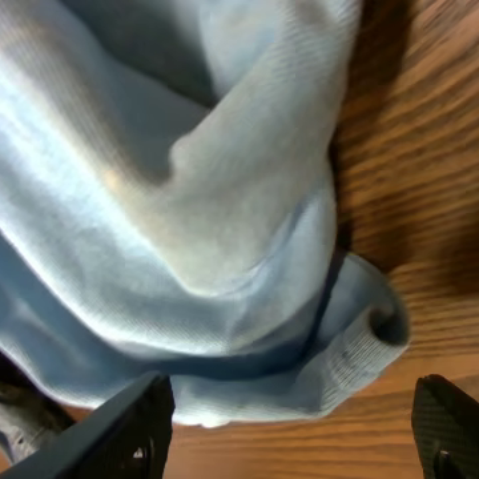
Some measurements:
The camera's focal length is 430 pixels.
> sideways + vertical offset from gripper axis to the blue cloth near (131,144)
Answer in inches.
1.3 in left; 2.0 in up
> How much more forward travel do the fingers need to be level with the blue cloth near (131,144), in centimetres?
1.9 cm
